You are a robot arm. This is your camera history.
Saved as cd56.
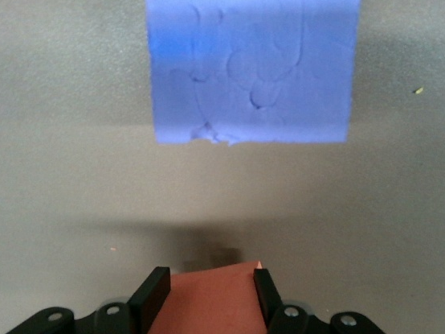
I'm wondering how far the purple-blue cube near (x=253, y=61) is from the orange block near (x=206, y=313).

approx. 4.2 inches

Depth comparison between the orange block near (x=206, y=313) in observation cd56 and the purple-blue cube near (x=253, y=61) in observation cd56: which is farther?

the orange block

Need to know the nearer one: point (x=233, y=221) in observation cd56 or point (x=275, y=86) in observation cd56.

point (x=275, y=86) in observation cd56

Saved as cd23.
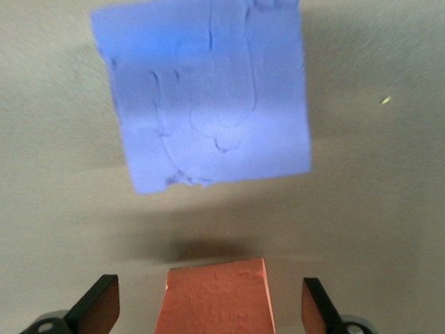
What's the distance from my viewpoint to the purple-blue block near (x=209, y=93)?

approx. 3.8 inches

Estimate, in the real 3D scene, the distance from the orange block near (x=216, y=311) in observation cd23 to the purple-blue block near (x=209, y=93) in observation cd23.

approx. 4.3 inches

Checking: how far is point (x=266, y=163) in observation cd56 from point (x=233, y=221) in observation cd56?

approx. 1.5 inches

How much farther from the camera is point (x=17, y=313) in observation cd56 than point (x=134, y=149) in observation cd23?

4.0 inches

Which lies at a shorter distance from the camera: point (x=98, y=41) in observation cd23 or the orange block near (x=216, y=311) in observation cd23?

point (x=98, y=41) in observation cd23

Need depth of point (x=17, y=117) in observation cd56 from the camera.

approx. 6.3 inches

